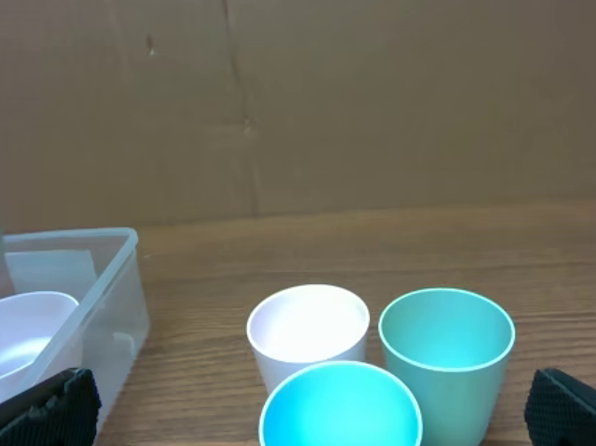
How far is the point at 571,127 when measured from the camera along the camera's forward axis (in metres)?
0.562

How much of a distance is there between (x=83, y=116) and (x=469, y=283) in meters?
0.515

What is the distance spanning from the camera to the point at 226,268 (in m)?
0.522

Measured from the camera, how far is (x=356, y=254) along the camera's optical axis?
51.8 centimetres

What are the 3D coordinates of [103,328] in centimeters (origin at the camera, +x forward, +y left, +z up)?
(32.5, 13.9, -7.6)

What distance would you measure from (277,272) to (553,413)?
0.423m

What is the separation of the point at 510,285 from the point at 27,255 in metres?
0.451

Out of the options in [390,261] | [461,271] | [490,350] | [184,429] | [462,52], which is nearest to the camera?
[490,350]

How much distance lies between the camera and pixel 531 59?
0.532m

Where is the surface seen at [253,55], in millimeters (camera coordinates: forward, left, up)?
(551, 54, 203)

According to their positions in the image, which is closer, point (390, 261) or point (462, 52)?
point (390, 261)

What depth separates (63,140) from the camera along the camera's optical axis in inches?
24.04

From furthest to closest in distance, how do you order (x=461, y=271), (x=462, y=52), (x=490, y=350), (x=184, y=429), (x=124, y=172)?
(x=124, y=172) → (x=462, y=52) → (x=461, y=271) → (x=184, y=429) → (x=490, y=350)

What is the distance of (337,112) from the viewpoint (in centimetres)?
57.3

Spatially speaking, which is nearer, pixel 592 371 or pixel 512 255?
pixel 592 371

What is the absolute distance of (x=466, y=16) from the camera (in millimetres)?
518

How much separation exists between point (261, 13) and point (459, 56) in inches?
9.43

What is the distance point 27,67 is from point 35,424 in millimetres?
622

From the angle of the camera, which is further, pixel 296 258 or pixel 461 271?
pixel 296 258

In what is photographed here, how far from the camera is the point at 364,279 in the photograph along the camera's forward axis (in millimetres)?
471

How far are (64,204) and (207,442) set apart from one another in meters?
0.474

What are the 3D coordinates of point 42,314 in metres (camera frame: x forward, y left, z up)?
(0.402, 0.226, -0.081)

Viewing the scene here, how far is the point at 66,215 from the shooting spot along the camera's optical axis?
2.164 feet
